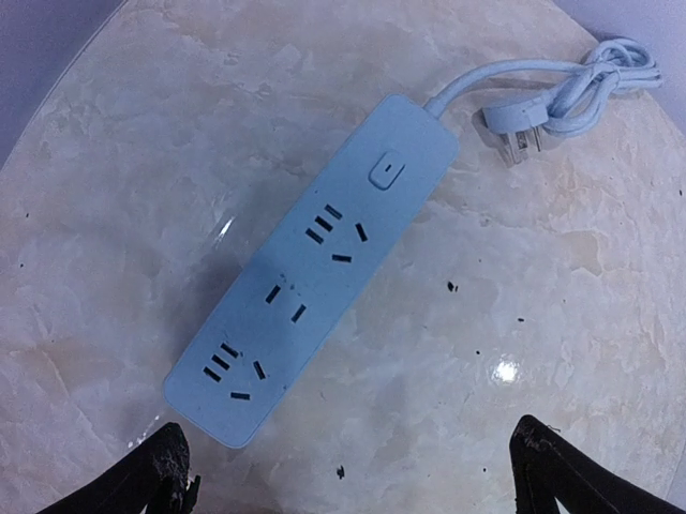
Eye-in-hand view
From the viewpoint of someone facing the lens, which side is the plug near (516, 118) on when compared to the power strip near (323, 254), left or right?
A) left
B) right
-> A
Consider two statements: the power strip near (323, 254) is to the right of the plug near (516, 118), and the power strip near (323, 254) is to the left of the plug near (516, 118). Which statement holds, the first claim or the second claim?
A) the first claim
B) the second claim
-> B
